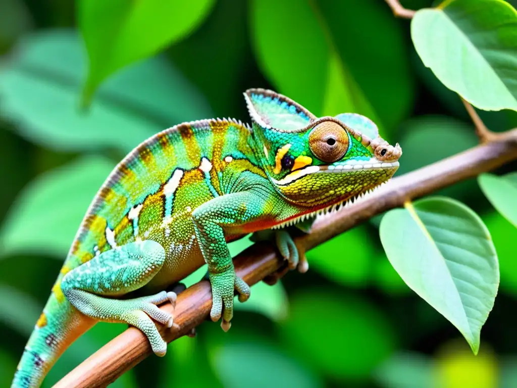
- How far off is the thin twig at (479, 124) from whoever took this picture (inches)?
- I'd estimate 12.1 inches.
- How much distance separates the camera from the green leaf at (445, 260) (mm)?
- 263 millimetres, roughly.
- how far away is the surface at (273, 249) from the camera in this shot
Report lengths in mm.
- Around 284 millimetres.
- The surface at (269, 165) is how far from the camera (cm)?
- 27.6 centimetres, roughly.
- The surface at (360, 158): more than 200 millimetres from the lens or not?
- Yes
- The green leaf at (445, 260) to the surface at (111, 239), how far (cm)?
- The distance is about 11.6 centimetres.
